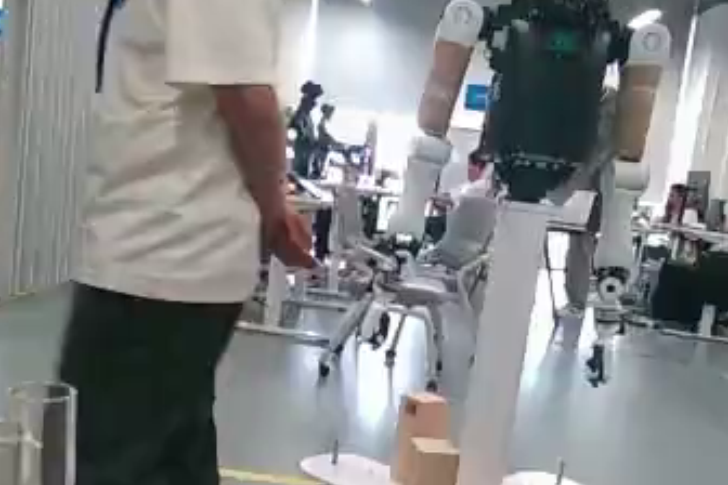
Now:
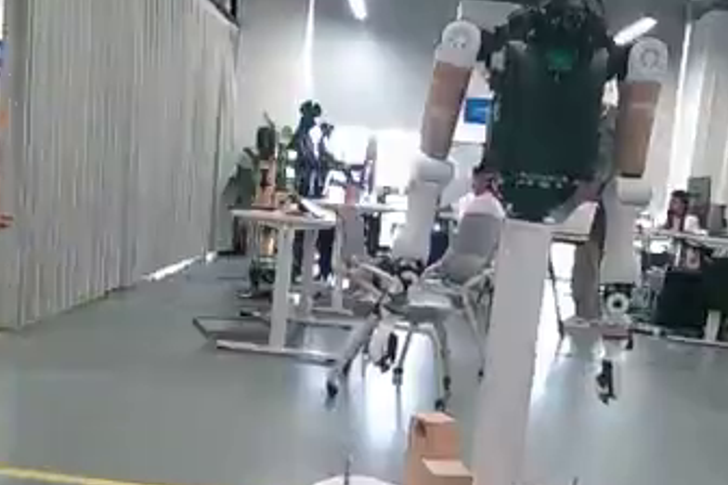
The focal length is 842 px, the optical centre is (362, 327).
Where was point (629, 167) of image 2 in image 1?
[627, 150]
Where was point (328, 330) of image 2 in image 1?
[322, 311]
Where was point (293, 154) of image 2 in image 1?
[293, 134]
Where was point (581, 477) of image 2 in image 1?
[569, 462]
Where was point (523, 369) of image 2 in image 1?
[514, 352]
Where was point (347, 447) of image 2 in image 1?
[337, 425]
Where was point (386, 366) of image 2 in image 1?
[378, 345]
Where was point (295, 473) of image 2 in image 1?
[284, 449]
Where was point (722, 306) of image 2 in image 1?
[717, 300]
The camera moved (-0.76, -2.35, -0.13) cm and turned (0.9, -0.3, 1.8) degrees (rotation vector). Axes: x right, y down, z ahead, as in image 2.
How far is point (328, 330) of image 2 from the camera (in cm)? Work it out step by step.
Match in image 1: (322, 311)
Lens distortion: small
With the camera's turn undone = (322, 311) rotated by (-0.9, 0.3, -1.8) degrees = (326, 325)
Disparity in y = 325 − 330 = -5 px, too small to triangulate
Depth ≈ 527.8 cm
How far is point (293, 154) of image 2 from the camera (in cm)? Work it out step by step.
Match in image 1: (293, 134)
Lens distortion: small
With the camera's turn undone = (293, 134) rotated by (-0.9, 0.3, -1.8) degrees = (292, 150)
Disparity in y = 150 − 154 = -4 px, too small to triangulate
Depth ≈ 584.2 cm
